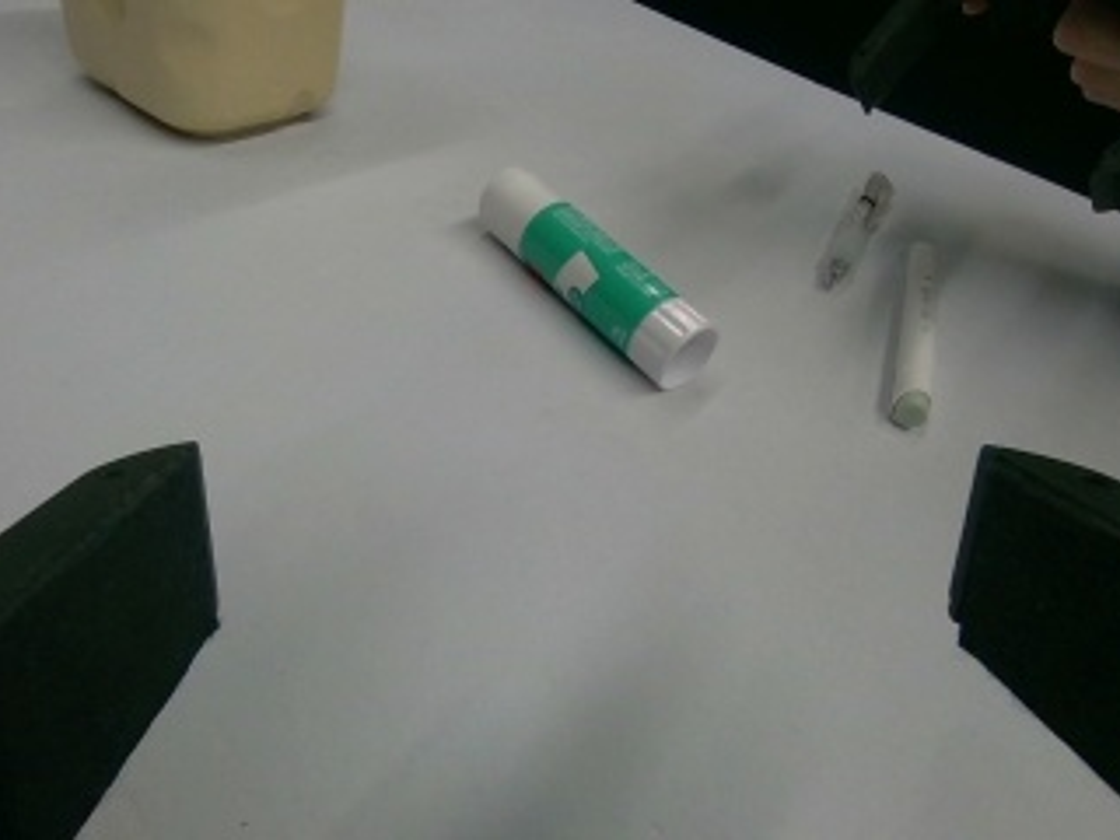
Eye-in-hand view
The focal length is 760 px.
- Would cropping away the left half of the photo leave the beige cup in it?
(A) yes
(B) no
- (B)
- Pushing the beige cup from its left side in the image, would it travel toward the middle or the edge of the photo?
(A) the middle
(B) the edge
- (A)
